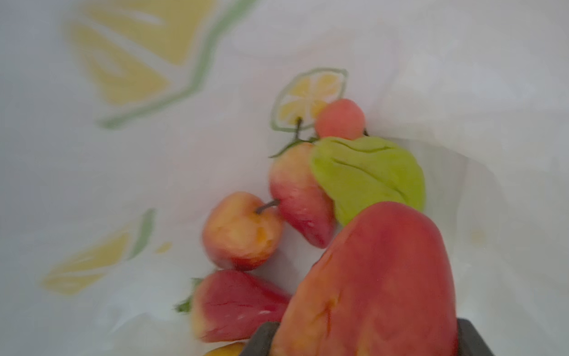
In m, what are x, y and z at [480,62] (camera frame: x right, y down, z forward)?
(0.153, -0.084, 0.209)

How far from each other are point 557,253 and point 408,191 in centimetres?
9.4

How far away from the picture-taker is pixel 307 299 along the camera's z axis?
88mm

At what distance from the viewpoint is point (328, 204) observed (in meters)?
0.20

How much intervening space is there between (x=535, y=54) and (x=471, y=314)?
0.592 ft

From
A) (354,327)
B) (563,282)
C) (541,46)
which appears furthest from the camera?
(541,46)

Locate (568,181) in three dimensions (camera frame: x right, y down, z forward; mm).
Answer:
(177, 3, 160)

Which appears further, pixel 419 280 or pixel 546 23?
pixel 546 23

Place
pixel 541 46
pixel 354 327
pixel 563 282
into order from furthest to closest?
pixel 541 46, pixel 563 282, pixel 354 327

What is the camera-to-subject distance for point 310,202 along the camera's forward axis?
198 mm

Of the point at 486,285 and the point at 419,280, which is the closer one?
the point at 419,280

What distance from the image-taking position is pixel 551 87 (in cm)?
17.8

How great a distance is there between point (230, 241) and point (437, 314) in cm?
15.9

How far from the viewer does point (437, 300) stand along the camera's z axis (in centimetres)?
8.1

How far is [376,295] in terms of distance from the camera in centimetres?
8.2

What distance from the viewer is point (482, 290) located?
172 mm

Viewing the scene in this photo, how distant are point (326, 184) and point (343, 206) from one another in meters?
0.02

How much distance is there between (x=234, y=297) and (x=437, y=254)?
0.500ft

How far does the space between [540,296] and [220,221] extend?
0.670 feet

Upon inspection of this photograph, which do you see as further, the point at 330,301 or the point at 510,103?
the point at 510,103

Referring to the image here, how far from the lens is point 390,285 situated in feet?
0.27

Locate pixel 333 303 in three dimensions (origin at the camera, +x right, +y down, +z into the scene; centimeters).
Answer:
(1.4, 3.2, 8.3)

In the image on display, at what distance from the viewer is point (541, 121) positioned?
0.18 m
